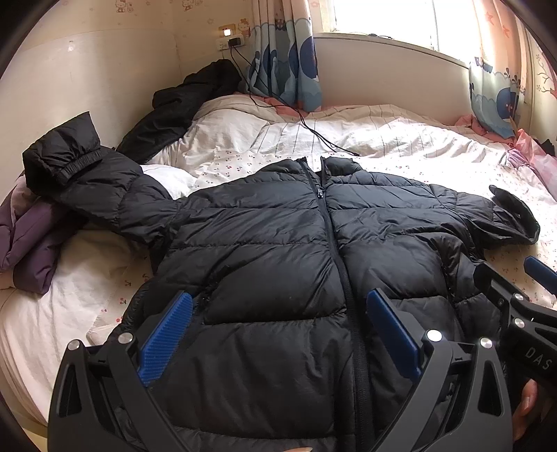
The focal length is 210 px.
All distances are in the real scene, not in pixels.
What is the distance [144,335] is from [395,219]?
1.119 feet

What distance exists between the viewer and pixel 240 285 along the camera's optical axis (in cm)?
21.6

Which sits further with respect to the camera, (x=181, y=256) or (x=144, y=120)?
(x=144, y=120)

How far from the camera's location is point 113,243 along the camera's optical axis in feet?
0.90

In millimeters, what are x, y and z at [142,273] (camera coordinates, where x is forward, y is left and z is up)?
(293, 220, -60)

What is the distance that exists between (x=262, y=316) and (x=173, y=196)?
0.37 meters

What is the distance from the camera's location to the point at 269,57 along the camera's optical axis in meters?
0.68

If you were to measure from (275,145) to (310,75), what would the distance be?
412 mm

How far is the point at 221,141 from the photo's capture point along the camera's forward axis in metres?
0.61

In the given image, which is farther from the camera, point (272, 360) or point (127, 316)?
point (127, 316)

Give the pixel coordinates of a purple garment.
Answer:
(31, 240)

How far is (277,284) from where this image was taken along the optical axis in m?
0.21

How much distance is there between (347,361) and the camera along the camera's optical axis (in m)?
0.15

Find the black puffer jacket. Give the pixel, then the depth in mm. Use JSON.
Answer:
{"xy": [279, 264], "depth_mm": 231}

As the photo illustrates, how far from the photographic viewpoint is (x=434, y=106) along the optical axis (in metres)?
0.74

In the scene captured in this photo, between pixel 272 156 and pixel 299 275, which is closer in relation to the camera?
pixel 299 275

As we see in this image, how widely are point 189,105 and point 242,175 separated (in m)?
0.36

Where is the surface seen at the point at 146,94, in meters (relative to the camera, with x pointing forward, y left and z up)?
(0.638, 0.569, 0.604)

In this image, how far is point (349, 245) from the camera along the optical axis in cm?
25.7
